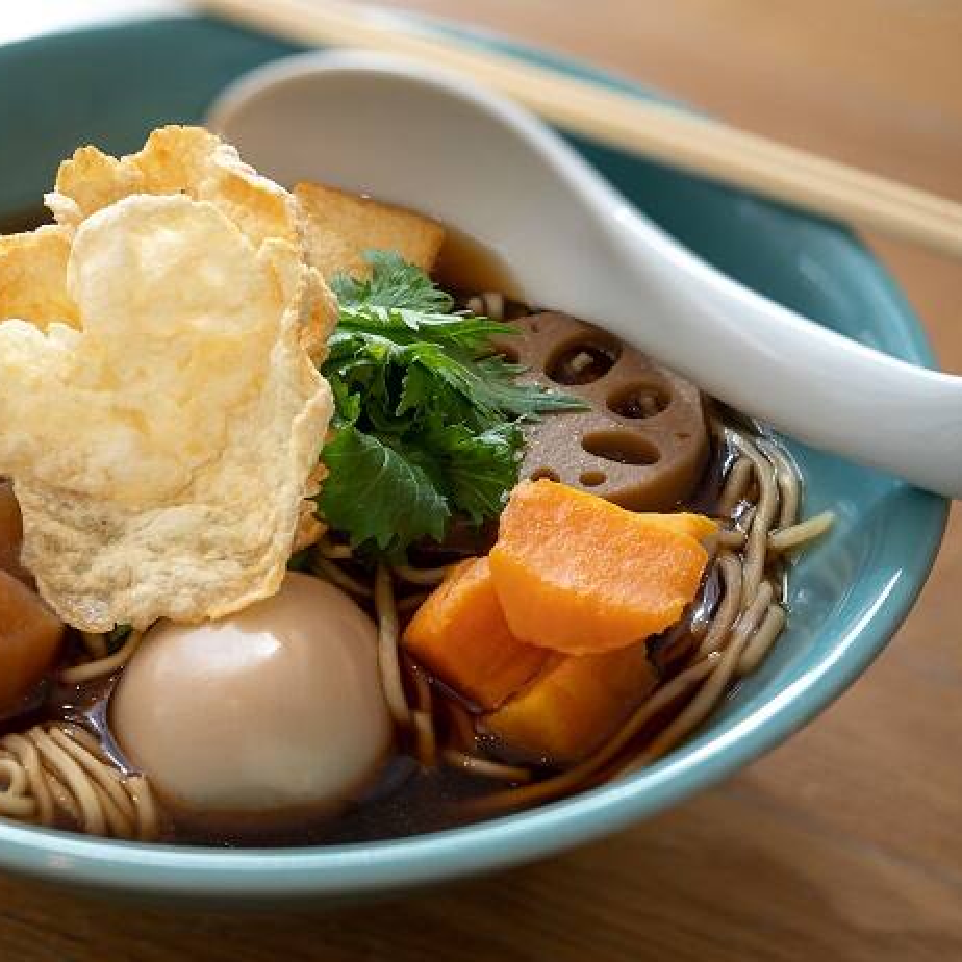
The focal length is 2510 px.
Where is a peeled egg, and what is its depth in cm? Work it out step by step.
Position in the image: (259, 704)
Endpoints: (115, 738), (377, 677)
Apparent size = √((377 − 115)² + (738 − 677)²) = 269 px
Physical size ≈ 3.9 cm
Distance = focal length × physical size ÷ apparent size = 2510 × 3.9 ÷ 269 = 36.4 cm
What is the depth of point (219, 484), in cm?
37.5
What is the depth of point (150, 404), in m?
0.373
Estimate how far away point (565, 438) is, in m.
0.403
